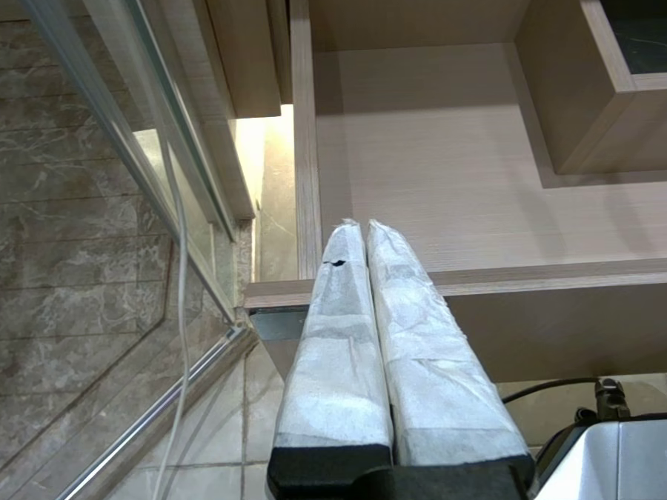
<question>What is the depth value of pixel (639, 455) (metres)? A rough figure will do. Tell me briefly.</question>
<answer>The camera is separated from pixel (639, 455) by 0.37 metres.</answer>
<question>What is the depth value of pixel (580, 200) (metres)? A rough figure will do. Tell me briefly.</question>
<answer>The camera is separated from pixel (580, 200) by 0.46 metres.</answer>
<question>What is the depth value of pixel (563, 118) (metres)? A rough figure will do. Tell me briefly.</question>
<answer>The camera is separated from pixel (563, 118) by 0.45 metres.</answer>
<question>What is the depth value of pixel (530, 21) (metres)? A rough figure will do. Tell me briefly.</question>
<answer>The camera is separated from pixel (530, 21) by 0.50 metres.</answer>
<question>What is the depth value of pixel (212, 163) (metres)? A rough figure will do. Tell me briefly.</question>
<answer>The camera is separated from pixel (212, 163) by 0.54 metres.</answer>
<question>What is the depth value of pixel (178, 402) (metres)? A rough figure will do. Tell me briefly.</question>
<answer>The camera is separated from pixel (178, 402) by 0.55 metres.</answer>
